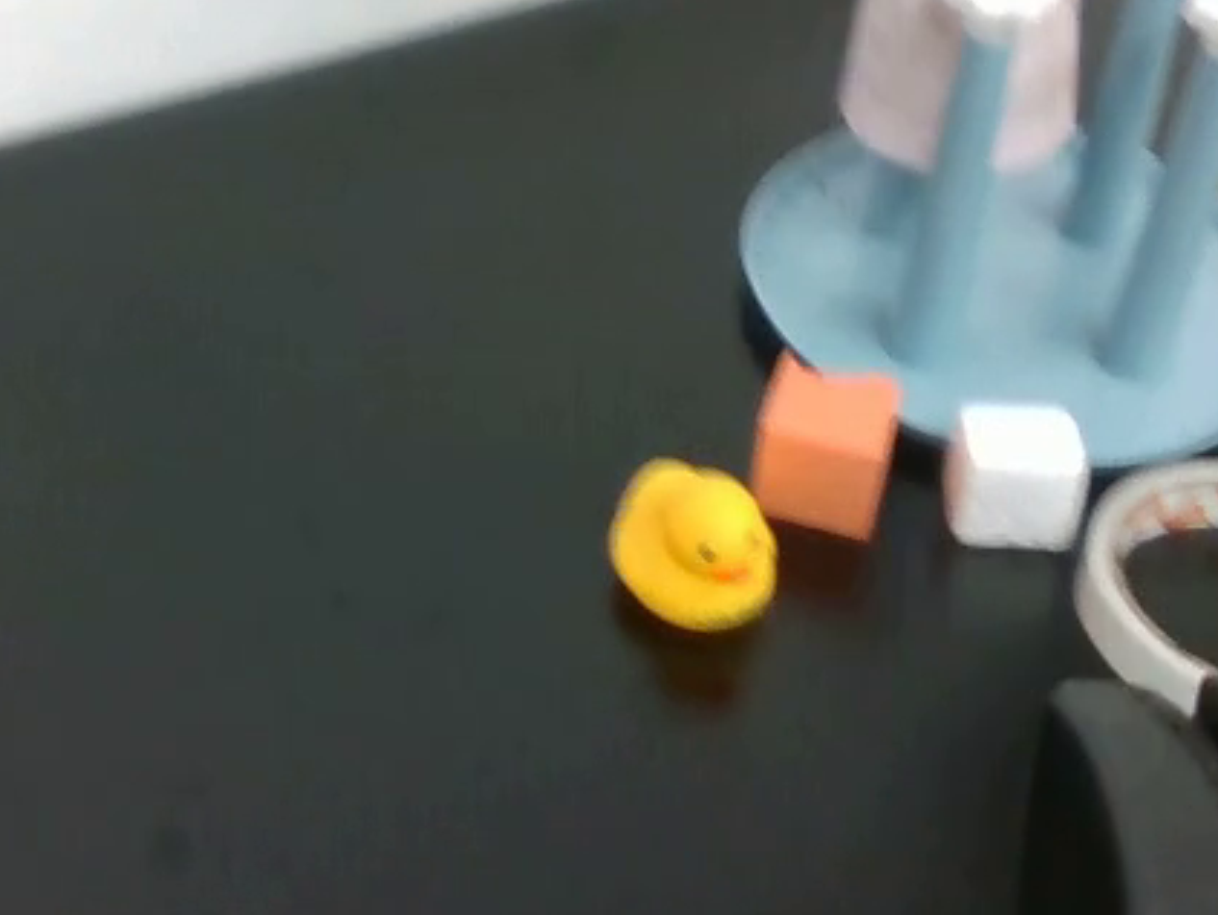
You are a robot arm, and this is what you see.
Operator: To set a block down between the white block at (1014,471) and the yellow duck in the image, which side of the white block at (1014,471) should it go on, right or left?
Robot: left
Operator: In image coordinates where x increases rightward, what sign, negative or positive, does the horizontal displacement from the yellow duck to the white block at (1014,471) have?
Robot: positive
Operator: To slip past the orange block at (824,428) without contact, should the gripper travel along the right or left part of the frame?
Robot: left
Operator: If the robot turned its wrist camera as little as possible so that the orange block at (824,428) ended up dead centre, would it turn right or left?
Robot: right
